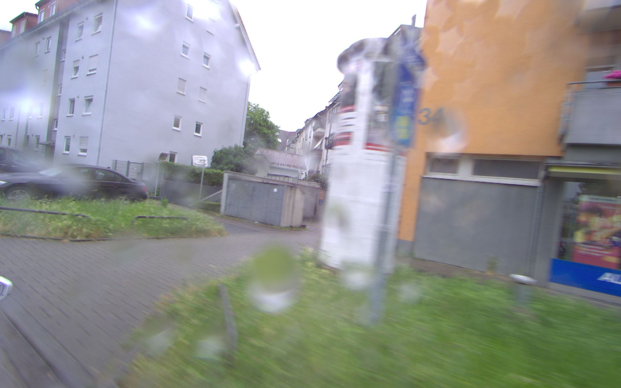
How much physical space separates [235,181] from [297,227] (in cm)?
331

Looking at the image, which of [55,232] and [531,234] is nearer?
[55,232]

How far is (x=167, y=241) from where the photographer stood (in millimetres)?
7338

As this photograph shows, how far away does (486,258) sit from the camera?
8.51 meters

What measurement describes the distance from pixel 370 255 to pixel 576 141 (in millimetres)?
5228

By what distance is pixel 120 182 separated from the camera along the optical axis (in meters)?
11.2

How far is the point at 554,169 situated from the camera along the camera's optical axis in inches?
273

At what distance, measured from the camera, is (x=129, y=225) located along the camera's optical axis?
720 centimetres

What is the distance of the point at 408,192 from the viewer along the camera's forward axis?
383 inches

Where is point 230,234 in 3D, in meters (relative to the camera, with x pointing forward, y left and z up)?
(9.28, 2.37, -0.89)

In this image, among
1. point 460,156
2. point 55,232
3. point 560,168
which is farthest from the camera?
point 460,156

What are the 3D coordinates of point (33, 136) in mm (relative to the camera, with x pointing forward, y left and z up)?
(28201, 24586, 5660)

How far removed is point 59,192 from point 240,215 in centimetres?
620

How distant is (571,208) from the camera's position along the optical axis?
833cm

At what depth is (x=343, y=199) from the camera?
5.57m

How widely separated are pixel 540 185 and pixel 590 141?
1533mm

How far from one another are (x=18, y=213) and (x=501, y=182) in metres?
11.3

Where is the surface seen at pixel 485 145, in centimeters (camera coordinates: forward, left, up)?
(861, -469, 150)

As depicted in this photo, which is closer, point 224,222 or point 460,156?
point 460,156

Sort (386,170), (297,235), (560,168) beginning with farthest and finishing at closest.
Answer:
1. (297,235)
2. (560,168)
3. (386,170)

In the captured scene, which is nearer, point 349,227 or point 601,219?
point 349,227

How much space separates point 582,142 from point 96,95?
84.7ft

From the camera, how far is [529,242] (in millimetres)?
7996
